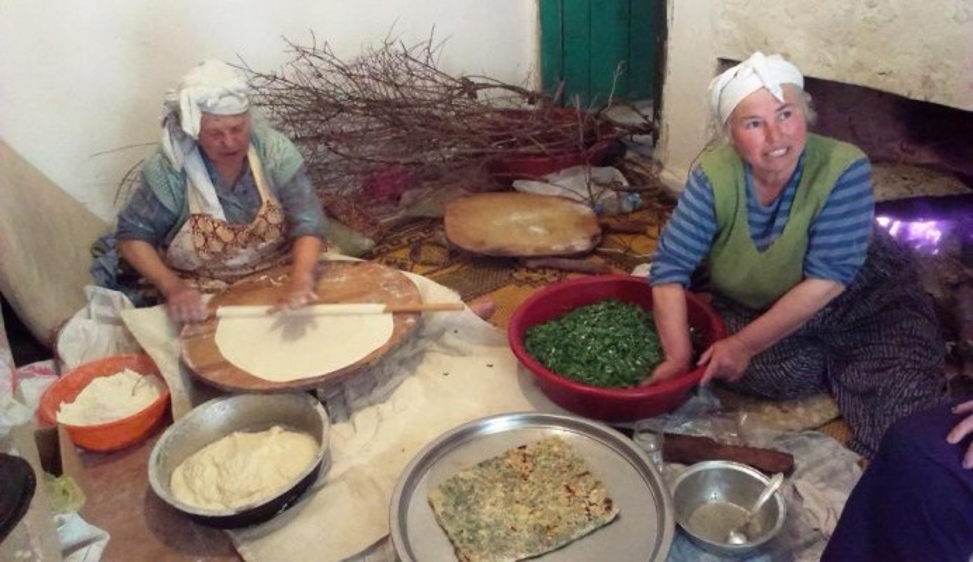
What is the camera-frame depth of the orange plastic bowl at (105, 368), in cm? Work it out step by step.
Opposite edges: (39, 402), (170, 402)
Real span across the line of sight ≈ 36.8 cm
Apparent span = 170 - 39 = 131 px
Focal length ≈ 770 px
Depth = focal length * real span / apparent span = 770 * 36.8 / 131 = 216.3 cm
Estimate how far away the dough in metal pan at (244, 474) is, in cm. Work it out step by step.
Opposite edges: (171, 494), (318, 442)
Real span across the line of sight ≈ 39.0 cm
Apparent span = sqrt((318 - 171)^2 + (494 - 442)^2) = 156 px
Depth = focal length * real span / apparent span = 770 * 39.0 / 156 = 192.5 cm
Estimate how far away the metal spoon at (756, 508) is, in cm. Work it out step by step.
Opposite edges: (784, 475), (731, 544)
Real span across the line of sight ≈ 20.2 cm
Apparent span = sqrt((784 - 731)^2 + (544 - 475)^2) = 87 px
Depth = focal length * real span / apparent span = 770 * 20.2 / 87 = 178.8 cm
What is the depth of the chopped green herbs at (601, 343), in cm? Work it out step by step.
Opposite edges: (523, 343), (659, 343)
Real span across the line of sight ≈ 38.5 cm
Apparent span = 659 - 523 = 136 px
Depth = focal length * real span / apparent span = 770 * 38.5 / 136 = 218.0 cm
